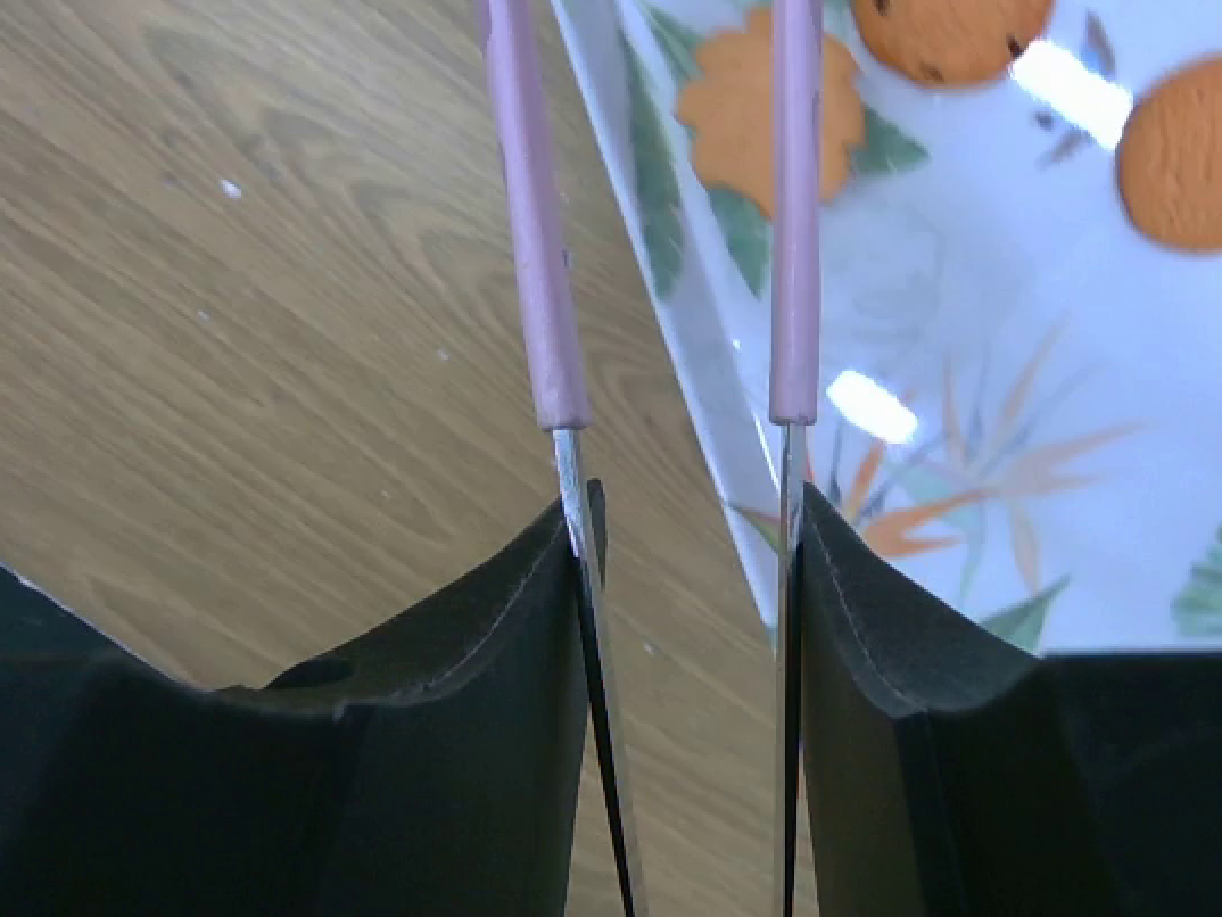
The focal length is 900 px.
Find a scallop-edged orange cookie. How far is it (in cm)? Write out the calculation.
Position in the image: (1216, 151)
Edge pixels: (1216, 55), (1216, 251)
Span in pixels = 251 - 55 = 196 px
Real span ≈ 4.3 cm
Depth = focal length × real span / span in pixels = 900 × 4.3 / 196 = 19.7 cm
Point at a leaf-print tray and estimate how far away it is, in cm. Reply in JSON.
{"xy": [1120, 442], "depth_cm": 22.7}
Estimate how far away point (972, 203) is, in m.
0.213
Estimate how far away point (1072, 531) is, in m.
0.238
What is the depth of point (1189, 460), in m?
0.227
